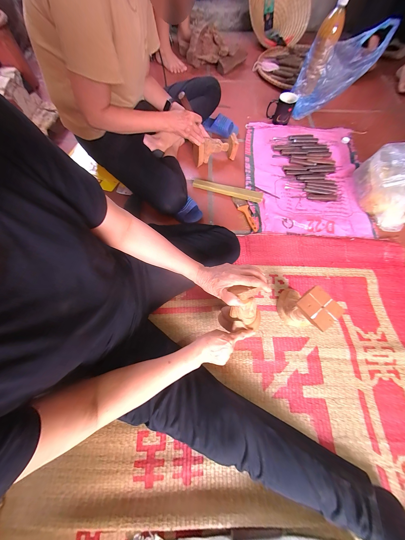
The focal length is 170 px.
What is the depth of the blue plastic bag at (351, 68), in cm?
73.7
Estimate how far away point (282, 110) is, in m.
0.760
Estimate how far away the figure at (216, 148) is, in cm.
73.6
